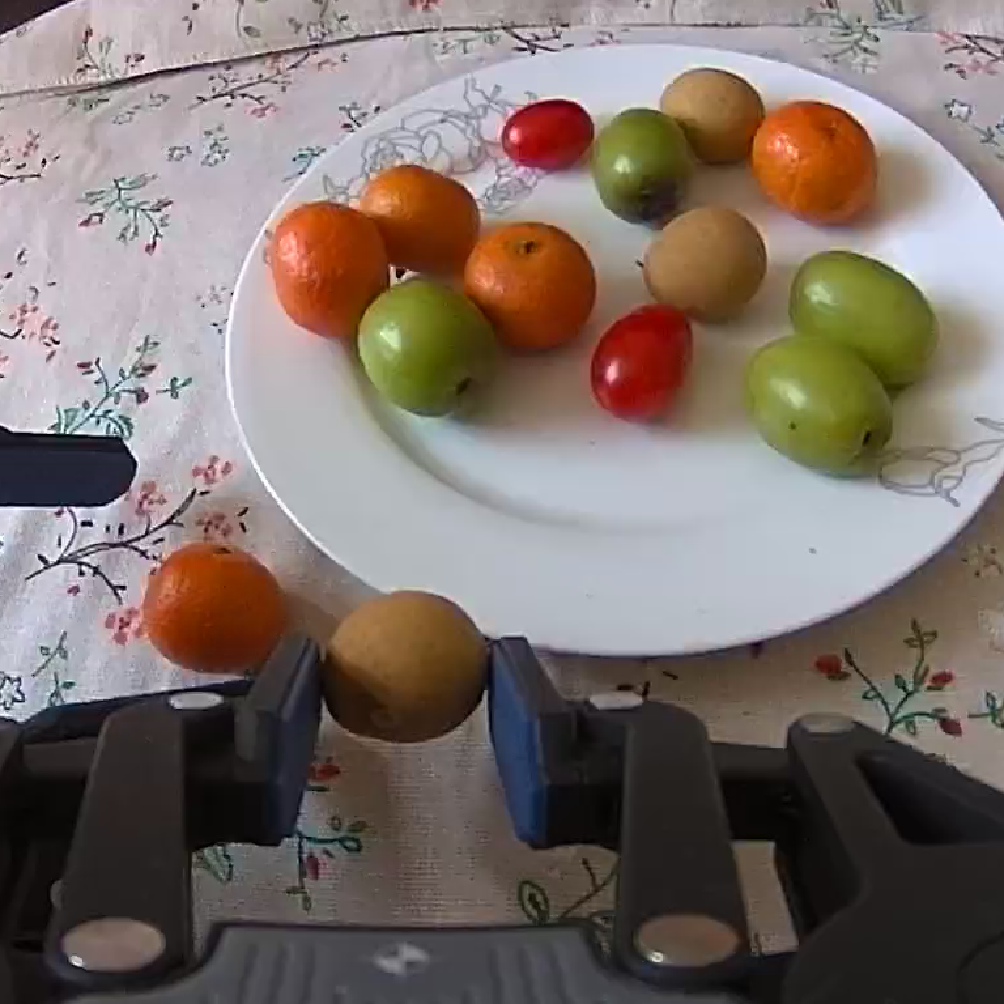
Question: Using a heat-style depth colormap where near is light and far is dark, would the brown fruit at [400, 656] or the red cherry tomato at [641, 361] be the lighter patch? Answer the red cherry tomato at [641, 361] or the brown fruit at [400, 656].
Answer: The brown fruit.

Question: Suppose something hits the brown fruit at [400, 656] on the side next to the red cherry tomato at [641, 361]. Does the brown fruit at [400, 656] move right or left in the image?
Answer: Left.

Question: If a robot correctly reported which side of the red cherry tomato at [641, 361] the brown fruit at [400, 656] is on, what did it report, right or left?
Answer: Left.

